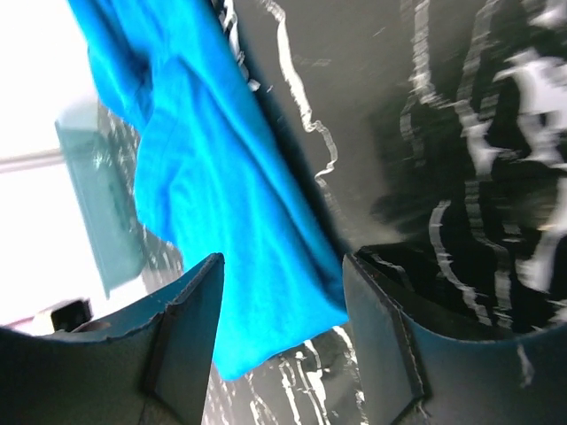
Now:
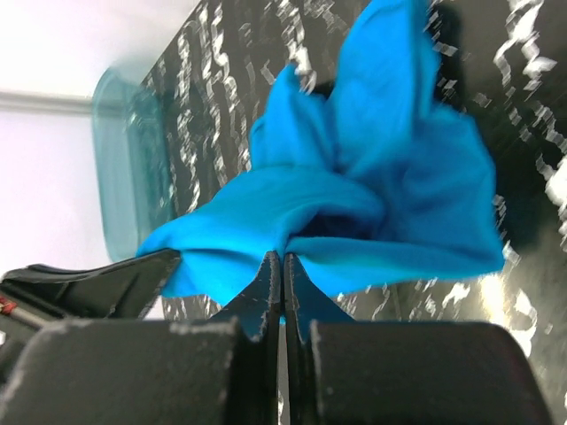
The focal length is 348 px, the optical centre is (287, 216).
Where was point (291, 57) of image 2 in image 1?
hidden
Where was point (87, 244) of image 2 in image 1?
[81, 280]
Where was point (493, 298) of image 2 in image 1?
hidden
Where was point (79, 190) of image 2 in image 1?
[66, 232]
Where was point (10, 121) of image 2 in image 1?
out of view
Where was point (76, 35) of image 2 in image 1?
[8, 101]
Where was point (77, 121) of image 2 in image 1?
[54, 169]
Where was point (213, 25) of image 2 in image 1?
hidden
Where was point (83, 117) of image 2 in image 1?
[59, 164]
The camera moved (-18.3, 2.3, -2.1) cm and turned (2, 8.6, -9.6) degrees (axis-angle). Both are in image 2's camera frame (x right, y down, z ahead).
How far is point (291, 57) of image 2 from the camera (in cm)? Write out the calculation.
In image 1: hidden, so can't triangulate
Depth ≈ 36.3 cm
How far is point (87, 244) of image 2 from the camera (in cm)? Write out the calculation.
In image 1: (81, 280)
Lens distortion: small
With the camera's turn undone = (81, 280) rotated by (-2, -8.6, 9.6) degrees = (-9, 256)
Disparity in x = -9 - 87 = -96 px
Pixels from centre = -9 - 287 = -296 px
Depth = (focal length × move right - pixels from centre × move ahead) / disparity = (348 × (-18.3) - (-296) × (-2.1)) / (-96) = (-6368.4 - 621.6) / (-96) = -6990 / (-96) = 72.8 cm
